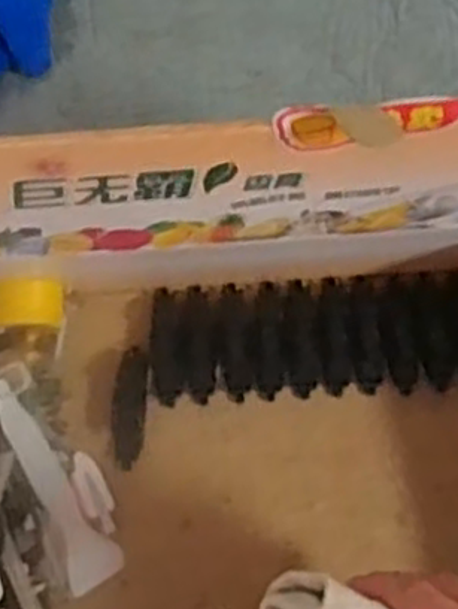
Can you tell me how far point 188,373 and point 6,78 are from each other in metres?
0.305

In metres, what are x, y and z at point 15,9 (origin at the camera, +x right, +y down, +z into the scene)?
(-0.171, -0.235, 0.756)

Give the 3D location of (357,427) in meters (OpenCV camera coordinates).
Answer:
(0.090, 0.085, 0.690)

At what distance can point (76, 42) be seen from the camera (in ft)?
2.637

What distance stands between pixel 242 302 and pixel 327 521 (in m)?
0.160

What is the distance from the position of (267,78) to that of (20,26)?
0.208 metres

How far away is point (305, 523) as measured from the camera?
0.669m

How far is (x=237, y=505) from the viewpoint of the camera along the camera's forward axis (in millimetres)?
674

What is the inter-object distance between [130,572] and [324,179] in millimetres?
295

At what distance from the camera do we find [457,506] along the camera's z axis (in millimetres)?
675

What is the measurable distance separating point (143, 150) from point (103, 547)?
0.965ft

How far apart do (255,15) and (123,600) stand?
0.483 metres

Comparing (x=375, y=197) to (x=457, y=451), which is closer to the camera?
(x=375, y=197)

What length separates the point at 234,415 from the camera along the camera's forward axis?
69.2 centimetres

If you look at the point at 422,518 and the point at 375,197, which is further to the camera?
the point at 422,518

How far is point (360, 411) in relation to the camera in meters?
0.693

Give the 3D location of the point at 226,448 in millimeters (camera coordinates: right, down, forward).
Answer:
(-2, 99, 686)

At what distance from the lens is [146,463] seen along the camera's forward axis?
68.1cm

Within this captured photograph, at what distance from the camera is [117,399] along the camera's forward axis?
691 mm

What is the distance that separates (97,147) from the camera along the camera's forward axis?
0.492 m
